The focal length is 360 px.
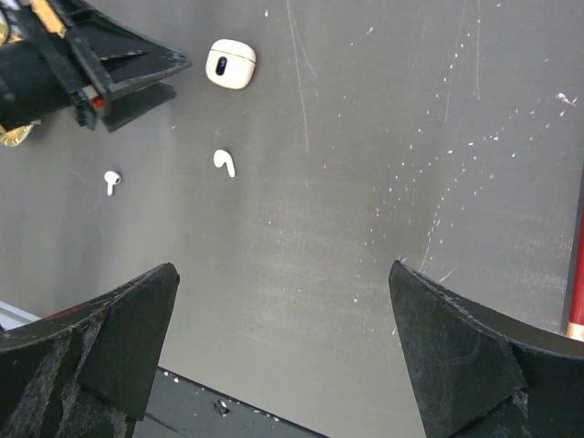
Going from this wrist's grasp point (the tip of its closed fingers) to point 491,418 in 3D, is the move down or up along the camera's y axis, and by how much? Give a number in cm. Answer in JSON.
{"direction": "down", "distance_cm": 2.2}

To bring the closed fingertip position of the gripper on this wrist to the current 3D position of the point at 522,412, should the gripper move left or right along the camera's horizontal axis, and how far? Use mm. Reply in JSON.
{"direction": "right", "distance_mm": 47}

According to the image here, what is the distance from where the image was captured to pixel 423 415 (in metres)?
0.112

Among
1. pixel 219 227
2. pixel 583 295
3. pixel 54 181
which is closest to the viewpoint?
pixel 583 295

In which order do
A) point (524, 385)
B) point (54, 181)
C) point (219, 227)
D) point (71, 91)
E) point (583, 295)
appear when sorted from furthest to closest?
point (54, 181) > point (219, 227) > point (71, 91) > point (583, 295) > point (524, 385)

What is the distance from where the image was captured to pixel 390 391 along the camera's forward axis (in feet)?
1.008

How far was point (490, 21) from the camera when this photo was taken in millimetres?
272

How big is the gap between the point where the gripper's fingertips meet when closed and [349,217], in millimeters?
184

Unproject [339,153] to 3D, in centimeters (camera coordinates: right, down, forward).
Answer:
(4.4, -6.2, 32.6)

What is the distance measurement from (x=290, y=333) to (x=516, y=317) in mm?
193

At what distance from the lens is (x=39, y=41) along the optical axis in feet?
0.869

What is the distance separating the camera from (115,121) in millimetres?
357

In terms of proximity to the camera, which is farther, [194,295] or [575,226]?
[194,295]

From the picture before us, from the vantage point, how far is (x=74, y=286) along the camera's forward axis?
498 millimetres

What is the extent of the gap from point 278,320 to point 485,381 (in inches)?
11.41

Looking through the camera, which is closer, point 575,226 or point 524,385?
point 524,385

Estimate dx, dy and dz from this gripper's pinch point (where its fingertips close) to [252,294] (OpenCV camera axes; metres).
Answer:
(-0.037, 0.054, 0.219)

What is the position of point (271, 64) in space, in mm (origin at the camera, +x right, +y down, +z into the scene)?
(-20, -158, 356)

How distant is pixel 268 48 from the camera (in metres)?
0.358

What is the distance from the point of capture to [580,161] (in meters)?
0.248

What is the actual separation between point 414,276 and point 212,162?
1.007 ft

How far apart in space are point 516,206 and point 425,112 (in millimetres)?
101

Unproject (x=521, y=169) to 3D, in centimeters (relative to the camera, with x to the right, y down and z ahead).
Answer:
(17.1, -3.9, 26.4)

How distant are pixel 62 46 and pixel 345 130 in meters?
0.236

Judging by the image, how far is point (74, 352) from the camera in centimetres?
7.7

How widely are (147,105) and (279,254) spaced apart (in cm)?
20.8
